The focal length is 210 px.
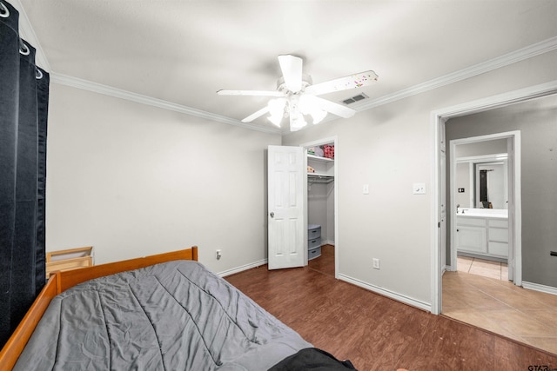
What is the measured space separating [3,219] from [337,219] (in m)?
2.92

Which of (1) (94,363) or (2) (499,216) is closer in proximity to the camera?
(1) (94,363)

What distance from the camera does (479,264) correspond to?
3.52 m

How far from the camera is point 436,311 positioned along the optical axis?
6.94ft

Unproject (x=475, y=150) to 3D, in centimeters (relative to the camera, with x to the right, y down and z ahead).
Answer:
(370, -65, 394)

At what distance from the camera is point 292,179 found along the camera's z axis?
351 cm

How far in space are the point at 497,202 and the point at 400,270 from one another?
10.8 feet

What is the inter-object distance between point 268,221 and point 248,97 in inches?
73.9

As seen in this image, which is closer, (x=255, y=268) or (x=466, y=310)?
(x=466, y=310)

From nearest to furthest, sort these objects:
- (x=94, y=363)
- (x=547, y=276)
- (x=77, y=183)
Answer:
(x=94, y=363) < (x=77, y=183) < (x=547, y=276)

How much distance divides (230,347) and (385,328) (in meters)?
1.65

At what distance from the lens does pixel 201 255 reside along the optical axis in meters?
2.88

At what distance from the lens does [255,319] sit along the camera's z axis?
3.76 feet

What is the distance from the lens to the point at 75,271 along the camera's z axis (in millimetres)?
1549

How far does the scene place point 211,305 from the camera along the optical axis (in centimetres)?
123

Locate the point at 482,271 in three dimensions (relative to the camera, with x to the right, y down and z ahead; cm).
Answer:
(313, 132, 322)

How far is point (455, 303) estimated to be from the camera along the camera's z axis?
2.32m

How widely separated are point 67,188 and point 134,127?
35.1 inches

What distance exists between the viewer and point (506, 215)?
3668mm

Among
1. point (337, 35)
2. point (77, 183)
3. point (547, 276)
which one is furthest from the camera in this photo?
point (547, 276)

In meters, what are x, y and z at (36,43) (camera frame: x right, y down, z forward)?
(-1.83, -1.07, 1.58)

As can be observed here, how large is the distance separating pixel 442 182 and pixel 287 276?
2.29 m
